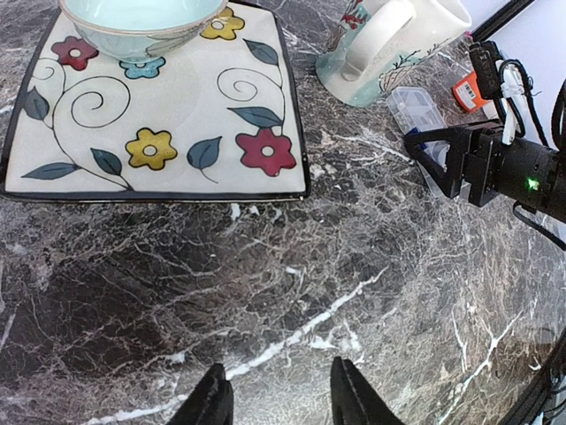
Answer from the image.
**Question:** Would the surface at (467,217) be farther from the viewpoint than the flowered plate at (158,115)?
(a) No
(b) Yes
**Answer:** b

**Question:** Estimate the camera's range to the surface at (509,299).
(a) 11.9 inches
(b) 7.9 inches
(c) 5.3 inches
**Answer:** a

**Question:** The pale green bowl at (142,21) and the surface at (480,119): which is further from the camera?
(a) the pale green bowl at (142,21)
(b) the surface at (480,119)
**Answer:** b

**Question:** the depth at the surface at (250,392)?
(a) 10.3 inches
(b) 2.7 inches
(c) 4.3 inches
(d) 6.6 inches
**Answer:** d

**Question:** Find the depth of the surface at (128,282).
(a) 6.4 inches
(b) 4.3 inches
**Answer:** a

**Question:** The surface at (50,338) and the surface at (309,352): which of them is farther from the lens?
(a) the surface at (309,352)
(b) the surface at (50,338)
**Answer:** a

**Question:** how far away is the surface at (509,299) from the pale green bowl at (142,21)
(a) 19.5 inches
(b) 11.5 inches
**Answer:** a

